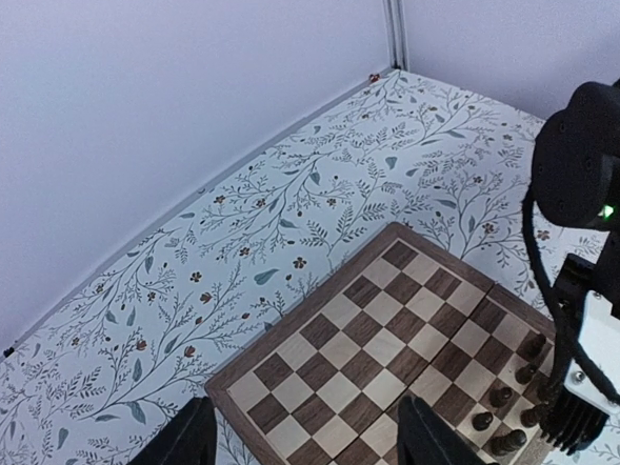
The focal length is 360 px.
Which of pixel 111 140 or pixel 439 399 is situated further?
pixel 111 140

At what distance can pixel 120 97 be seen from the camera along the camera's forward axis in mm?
439

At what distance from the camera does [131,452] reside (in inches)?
12.34

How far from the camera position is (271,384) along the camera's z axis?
321mm

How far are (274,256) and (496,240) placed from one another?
0.281 m

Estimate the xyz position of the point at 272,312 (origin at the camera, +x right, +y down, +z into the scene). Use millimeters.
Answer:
(-43, 92, 404)

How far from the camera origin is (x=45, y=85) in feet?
1.165

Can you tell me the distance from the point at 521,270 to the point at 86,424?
557mm

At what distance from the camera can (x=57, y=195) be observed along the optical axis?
0.436 m

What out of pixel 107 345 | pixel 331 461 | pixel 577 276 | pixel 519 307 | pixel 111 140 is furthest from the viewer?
pixel 111 140

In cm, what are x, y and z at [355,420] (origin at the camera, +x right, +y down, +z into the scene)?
(4.0, 16.4, 28.4)

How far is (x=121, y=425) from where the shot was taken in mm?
337

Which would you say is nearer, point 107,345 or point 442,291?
point 442,291

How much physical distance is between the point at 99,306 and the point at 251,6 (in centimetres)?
52.3

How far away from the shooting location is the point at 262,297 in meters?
0.419

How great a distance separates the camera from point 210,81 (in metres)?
0.523

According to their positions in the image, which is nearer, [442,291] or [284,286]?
[442,291]

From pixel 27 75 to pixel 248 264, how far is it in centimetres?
39.4

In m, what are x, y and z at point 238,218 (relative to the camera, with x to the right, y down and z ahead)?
(-0.105, -0.021, 0.518)

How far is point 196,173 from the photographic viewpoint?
1.939 ft

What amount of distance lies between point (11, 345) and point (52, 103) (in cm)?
42.2

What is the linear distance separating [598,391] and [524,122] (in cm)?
54.4

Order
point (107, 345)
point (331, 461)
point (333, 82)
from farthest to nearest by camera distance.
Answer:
point (333, 82) → point (107, 345) → point (331, 461)
